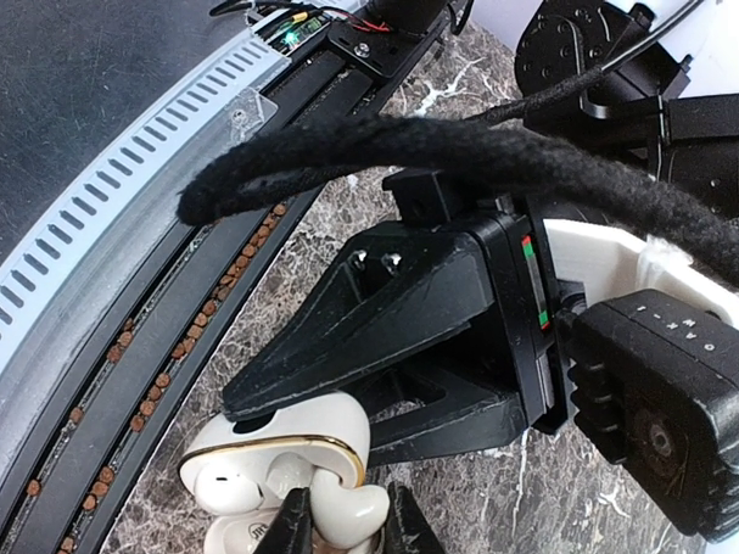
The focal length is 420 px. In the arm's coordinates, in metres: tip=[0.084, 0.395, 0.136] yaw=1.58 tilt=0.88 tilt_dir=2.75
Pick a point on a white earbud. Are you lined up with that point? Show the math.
White earbud: pixel (224, 492)
Spot straight below the gripper: (347, 504)
Error right in the picture ≈ -0.029 m
Error up in the picture ≈ 0.002 m
Picture right, in the arm's axes = (cos(yaw), sin(yaw)) = (cos(1.58), sin(1.58)) = (-0.009, 1.000)
Picture up, in the arm's axes = (-sin(yaw), cos(yaw)) = (-1.000, -0.009)
Move = error right * picture right + error up * picture up = -0.029 * (-0.009, 1.000) + 0.002 * (-1.000, -0.009) = (-0.002, -0.029) m
Goal = tip + move = (0.084, 0.395) + (-0.002, -0.029) = (0.082, 0.366) m
Length of the move = sqrt((-0.002)^2 + (-0.029)^2) = 0.029 m
Lined up (within 0.02 m)? 0.029 >= 0.02, so no
